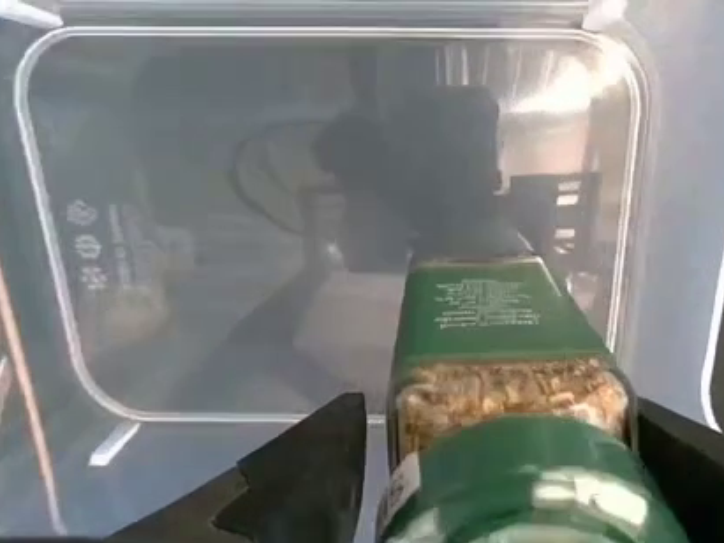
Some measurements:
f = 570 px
Operator: Where along the depth axis is the green-lidded jar located at (x=513, y=512), counting from the camera?
[A] 3 inches
[B] 1 inch
Robot: [A] 3 inches
